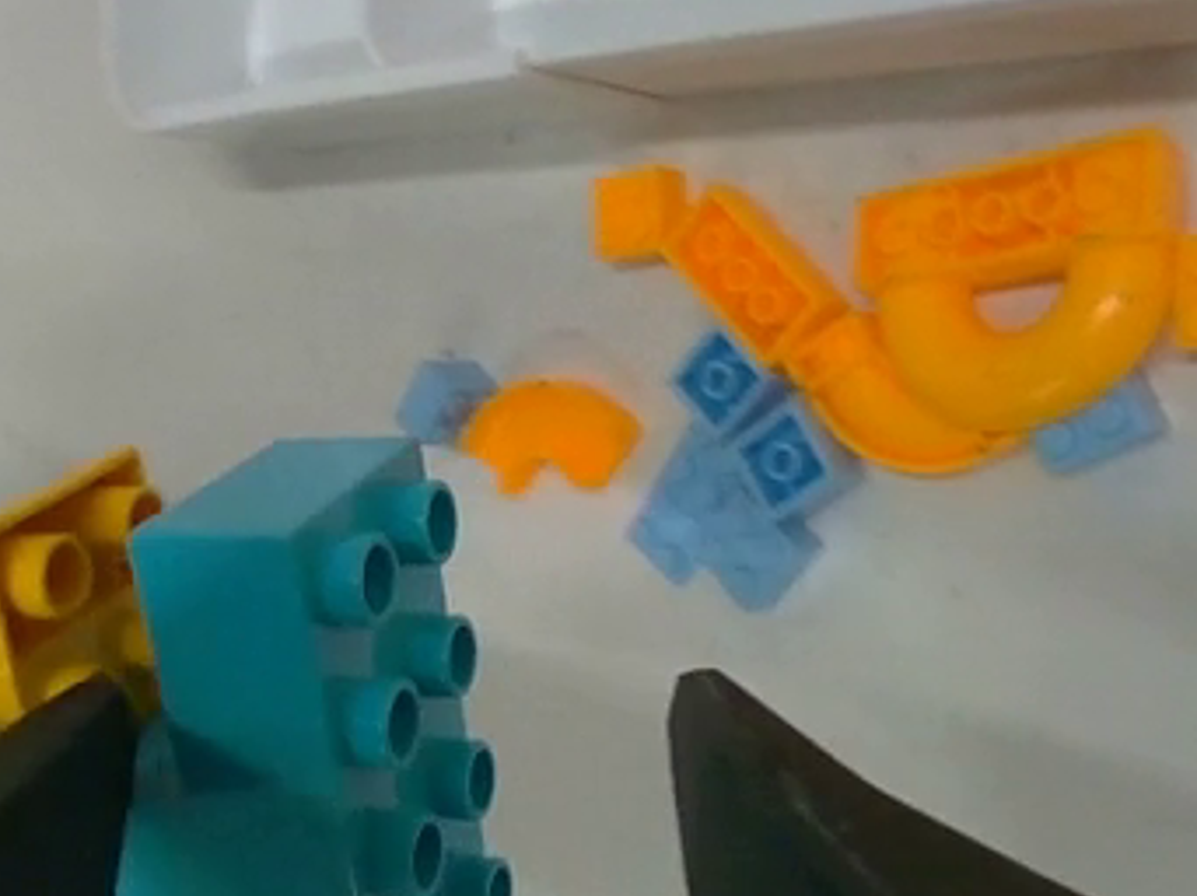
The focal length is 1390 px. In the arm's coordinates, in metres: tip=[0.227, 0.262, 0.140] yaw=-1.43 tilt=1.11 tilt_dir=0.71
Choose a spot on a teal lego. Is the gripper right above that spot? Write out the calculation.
Teal lego: at (313, 880)
Where the gripper would land: (399, 703)
Gap right in the image ≈ -0.005 m
Gap up in the image ≈ -0.019 m
Image right, in the arm's axes = (cos(yaw), sin(yaw)) = (cos(-1.43), sin(-1.43)) = (0.140, -0.990)
Image up, in the arm's axes = (-sin(yaw), cos(yaw)) = (0.990, 0.140)
Move = gap right × image right + gap up × image up = -0.005 × (0.140, -0.990) + (-0.019) × (0.990, 0.140) = (-0.020, 0.002) m
New position = tip + move = (0.227, 0.262) + (-0.020, 0.002) = (0.207, 0.264) m
Distance to move = √((-0.020)² + 0.002²) = 0.02010 m
Lined up (within 0.02 m)? 0.02010 ≥ 0.02, so no
